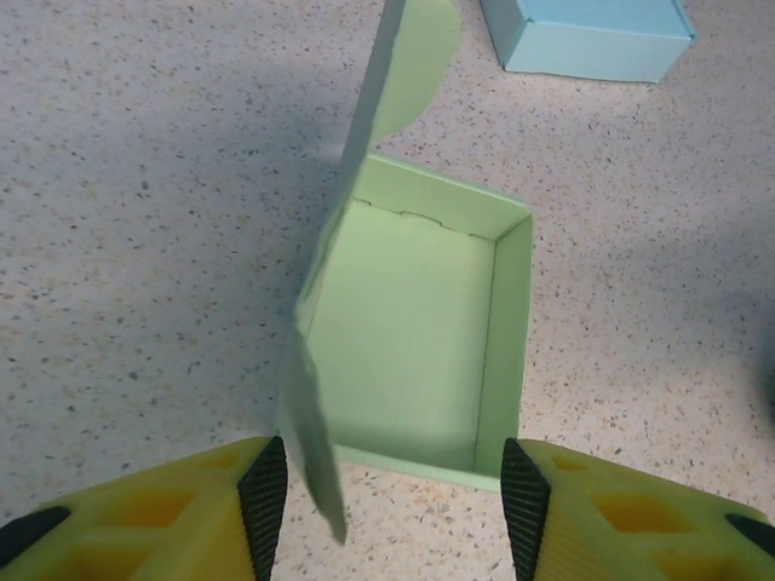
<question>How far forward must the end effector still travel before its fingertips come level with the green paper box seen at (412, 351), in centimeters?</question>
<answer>14.6</answer>
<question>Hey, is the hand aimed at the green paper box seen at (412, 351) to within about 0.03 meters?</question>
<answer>no</answer>
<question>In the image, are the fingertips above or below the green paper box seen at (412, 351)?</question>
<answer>below</answer>
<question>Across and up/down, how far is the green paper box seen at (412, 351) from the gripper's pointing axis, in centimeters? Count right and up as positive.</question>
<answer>(0.9, -7.3)</answer>
